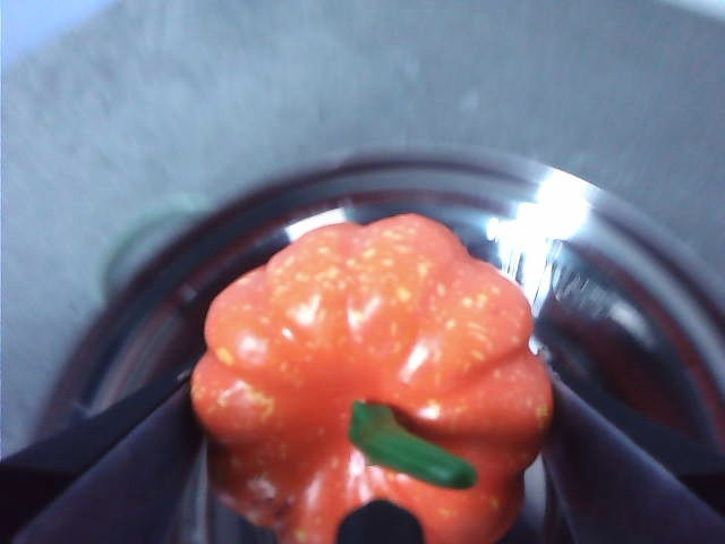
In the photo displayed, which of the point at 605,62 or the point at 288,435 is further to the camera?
the point at 605,62

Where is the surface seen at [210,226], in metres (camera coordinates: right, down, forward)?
(-0.069, -0.019, 0.219)

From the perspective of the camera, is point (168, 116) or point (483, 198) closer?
point (483, 198)

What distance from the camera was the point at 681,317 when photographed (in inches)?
6.71

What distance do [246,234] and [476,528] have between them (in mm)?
157

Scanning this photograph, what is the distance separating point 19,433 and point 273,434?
0.307 metres

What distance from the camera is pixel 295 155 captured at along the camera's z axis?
41.2cm

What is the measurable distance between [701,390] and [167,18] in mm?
570

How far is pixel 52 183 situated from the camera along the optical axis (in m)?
0.434

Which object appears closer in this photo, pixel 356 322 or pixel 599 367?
pixel 356 322

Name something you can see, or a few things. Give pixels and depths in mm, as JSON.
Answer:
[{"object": "orange-red pumpkin", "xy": [374, 353], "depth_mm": 99}]

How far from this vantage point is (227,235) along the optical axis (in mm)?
220

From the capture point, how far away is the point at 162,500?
0.356ft

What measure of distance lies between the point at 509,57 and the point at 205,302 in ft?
1.134

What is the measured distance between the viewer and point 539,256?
201 millimetres

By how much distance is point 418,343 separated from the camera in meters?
0.101

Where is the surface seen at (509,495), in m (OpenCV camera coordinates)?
(0.028, 0.046, 0.106)

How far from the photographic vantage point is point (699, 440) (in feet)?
0.541
